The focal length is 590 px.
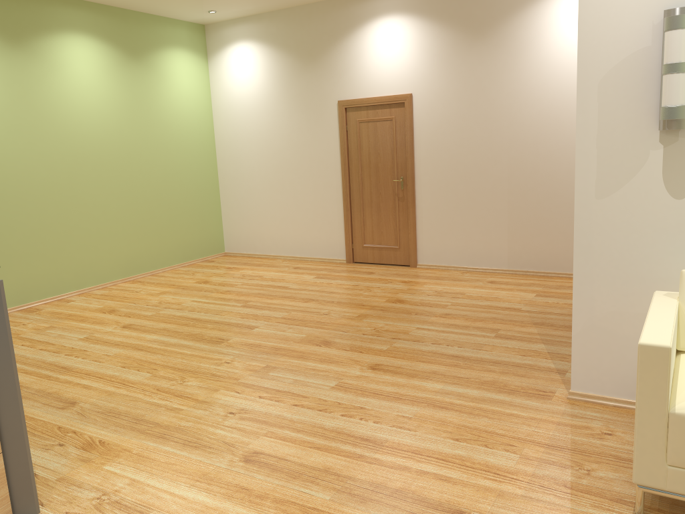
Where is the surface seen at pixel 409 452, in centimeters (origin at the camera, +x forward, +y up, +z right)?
(302, -99, 34)

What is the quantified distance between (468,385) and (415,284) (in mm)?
2803

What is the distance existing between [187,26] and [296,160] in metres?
2.40

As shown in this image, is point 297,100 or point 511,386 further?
point 297,100

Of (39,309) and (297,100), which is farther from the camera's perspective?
(297,100)

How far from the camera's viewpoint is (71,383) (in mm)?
4188

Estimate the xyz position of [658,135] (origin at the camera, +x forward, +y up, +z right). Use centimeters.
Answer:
(305, 62, 163)

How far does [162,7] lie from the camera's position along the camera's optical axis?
7368mm

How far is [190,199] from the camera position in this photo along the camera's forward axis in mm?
8409

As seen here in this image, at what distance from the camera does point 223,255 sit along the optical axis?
904cm

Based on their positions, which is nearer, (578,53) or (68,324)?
(578,53)

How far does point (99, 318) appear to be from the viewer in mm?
5876

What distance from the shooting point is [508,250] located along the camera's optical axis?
268 inches

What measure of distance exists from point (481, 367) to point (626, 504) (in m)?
1.62

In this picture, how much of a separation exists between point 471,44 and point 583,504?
534cm

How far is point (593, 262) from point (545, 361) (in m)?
1.07

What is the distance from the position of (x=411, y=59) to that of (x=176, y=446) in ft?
17.5

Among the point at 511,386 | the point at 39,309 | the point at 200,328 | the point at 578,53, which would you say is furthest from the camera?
the point at 39,309

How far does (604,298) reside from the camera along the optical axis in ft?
10.9

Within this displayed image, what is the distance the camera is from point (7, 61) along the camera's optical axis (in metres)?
6.12

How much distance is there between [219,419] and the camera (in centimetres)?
351

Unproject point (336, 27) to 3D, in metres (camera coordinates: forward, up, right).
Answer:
(7.42, 2.87, -0.08)

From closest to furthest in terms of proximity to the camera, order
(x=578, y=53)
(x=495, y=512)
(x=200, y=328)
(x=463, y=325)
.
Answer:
(x=495, y=512) < (x=578, y=53) < (x=463, y=325) < (x=200, y=328)
